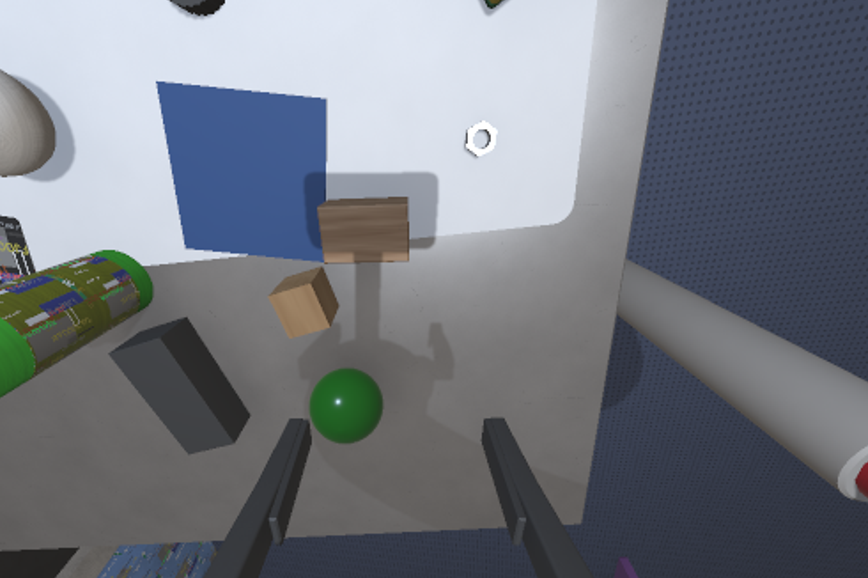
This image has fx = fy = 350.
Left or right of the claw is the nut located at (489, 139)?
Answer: right
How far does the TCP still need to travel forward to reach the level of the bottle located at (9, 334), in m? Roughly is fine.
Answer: 0.05
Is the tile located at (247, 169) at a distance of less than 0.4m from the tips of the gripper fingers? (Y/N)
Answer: Y
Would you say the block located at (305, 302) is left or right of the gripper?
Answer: left
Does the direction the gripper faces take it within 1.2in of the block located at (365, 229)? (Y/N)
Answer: N
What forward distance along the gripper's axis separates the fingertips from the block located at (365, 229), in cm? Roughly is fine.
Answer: 11
